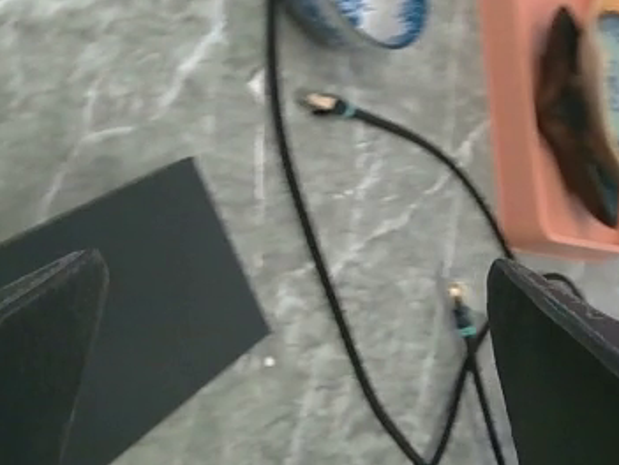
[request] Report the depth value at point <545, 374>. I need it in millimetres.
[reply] The distance between the lens and point <545, 374> is 110 mm.
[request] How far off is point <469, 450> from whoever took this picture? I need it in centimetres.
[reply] Point <469, 450> has a depth from the camera of 51.1 cm.
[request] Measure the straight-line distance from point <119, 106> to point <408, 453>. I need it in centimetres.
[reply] The 3D distance between point <119, 106> and point <408, 453> comes to 28.5 cm.
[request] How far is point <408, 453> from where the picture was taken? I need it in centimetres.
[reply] Point <408, 453> is at a depth of 45.6 cm.
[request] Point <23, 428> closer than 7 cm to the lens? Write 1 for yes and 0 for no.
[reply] 0
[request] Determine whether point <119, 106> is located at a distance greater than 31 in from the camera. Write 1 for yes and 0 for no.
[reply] 0
